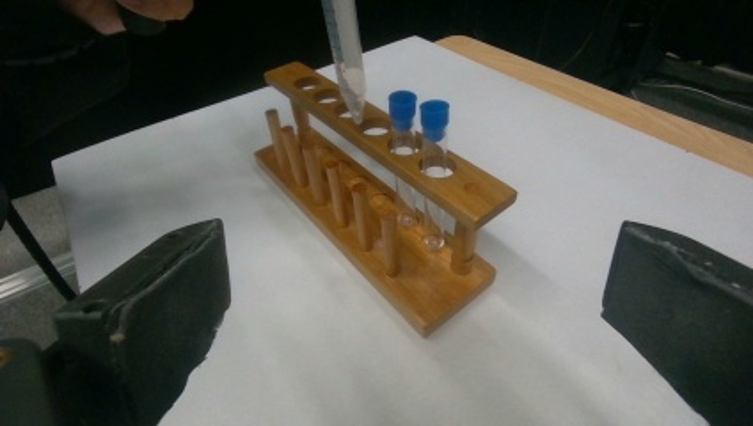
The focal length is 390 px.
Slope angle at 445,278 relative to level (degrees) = 2
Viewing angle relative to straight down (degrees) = 45
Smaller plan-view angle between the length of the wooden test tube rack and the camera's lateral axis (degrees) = 52
